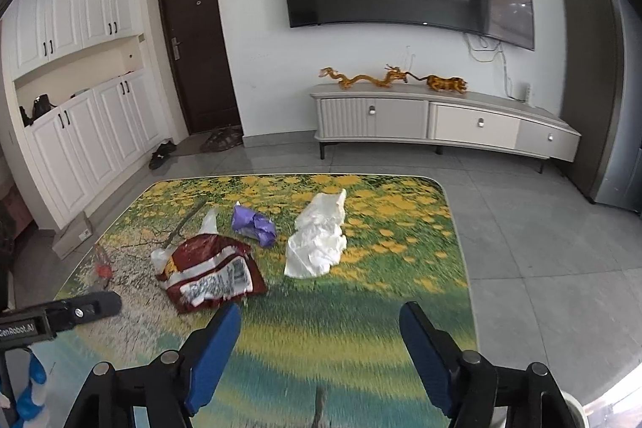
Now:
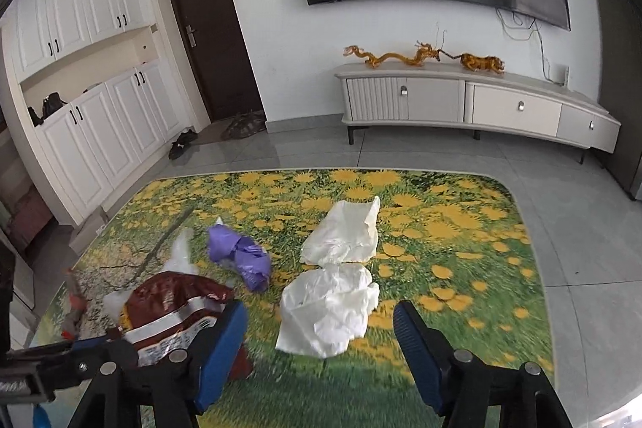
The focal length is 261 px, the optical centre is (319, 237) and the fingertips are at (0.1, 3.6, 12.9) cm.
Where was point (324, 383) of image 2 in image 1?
[316, 293]
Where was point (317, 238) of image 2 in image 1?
[305, 215]
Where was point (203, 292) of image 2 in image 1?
[232, 244]
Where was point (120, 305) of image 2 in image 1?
[166, 257]
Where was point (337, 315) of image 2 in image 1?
[322, 249]
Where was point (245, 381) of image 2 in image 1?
[263, 298]
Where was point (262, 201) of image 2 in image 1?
[262, 195]
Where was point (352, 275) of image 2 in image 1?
[330, 228]
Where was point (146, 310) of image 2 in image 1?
[188, 258]
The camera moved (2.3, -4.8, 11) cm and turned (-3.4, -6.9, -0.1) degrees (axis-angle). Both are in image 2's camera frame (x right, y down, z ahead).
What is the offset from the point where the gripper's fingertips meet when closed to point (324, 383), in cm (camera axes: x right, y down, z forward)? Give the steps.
Same point in image 1: (316, 293)
Lens distortion: too large to triangulate
Depth by eye ≈ 13.7 cm
Right of the camera ≈ 0.3 cm
Down from the camera ≈ 8.6 cm
From the fingertips = (right, down, depth) - fingertips = (0.3, 8.6, 13.7) - (0.1, 3.6, 12.9) = (0.2, 5.0, 0.8) cm
Between the fingers? no
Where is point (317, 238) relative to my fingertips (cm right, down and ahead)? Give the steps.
Same point in image 1: (305, 215)
Lens distortion: small
With the camera's turn undone = (305, 215) rotated by (3.4, 6.9, 0.1) degrees = (337, 199)
Disparity in y = 199 - 238 = -39 px
Pixels from centre = 199 - 237 = -38 px
Depth = (focal length × move down - pixels from centre × move ahead) / disparity = (261 × (-4.8) - (-38) × 11) / (-39) = (-1252.8 - (-418)) / (-39) = -834.8 / (-39) = 21.4 cm
Right of the camera = (x - centre x) × depth / focal length = (317 - 319) × 21.4 / 261 = -0.2 cm
Down from the camera = (y - centre y) × depth / focal length = (238 - 237) × 21.4 / 261 = 0.1 cm
From the fingertips = (right, down, depth) - fingertips = (-0.2, 0.1, 21.4) - (0.1, 3.6, 12.9) = (-0.3, -3.5, 8.5) cm
Between the fingers? no
